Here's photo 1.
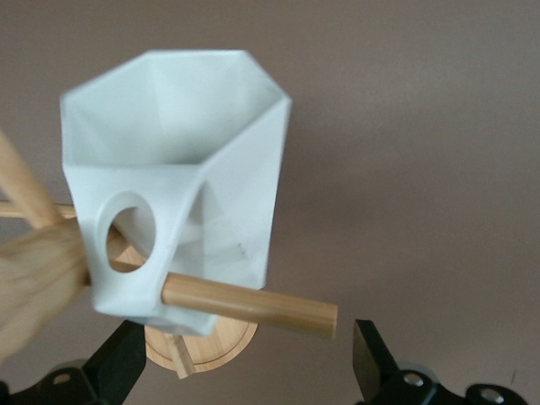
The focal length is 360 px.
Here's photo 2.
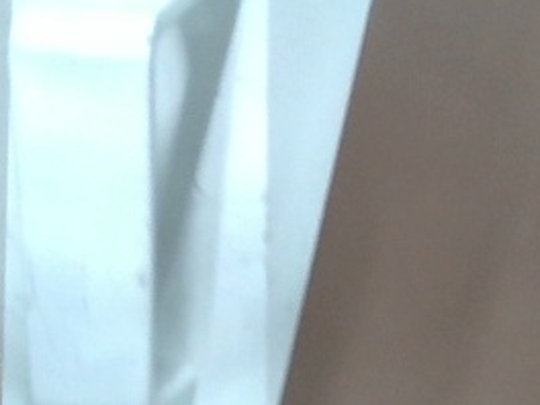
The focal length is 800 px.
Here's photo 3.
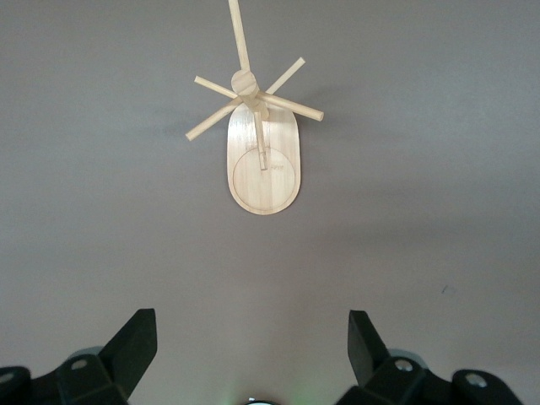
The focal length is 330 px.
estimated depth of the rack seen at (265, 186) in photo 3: 24.4 in
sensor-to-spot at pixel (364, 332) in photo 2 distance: 23.5 in
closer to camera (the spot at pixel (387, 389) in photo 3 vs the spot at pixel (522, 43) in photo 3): the spot at pixel (387, 389) in photo 3
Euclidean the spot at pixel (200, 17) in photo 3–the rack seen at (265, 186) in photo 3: 12.7 in
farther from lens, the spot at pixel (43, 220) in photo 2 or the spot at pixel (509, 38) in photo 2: the spot at pixel (509, 38) in photo 2
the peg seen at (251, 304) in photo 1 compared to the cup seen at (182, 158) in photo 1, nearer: the peg
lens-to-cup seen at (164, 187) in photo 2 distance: 6.6 in
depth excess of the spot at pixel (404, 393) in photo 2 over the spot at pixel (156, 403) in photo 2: 16.4 in
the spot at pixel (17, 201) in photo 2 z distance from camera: 6.3 in
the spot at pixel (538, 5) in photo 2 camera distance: 25.8 in
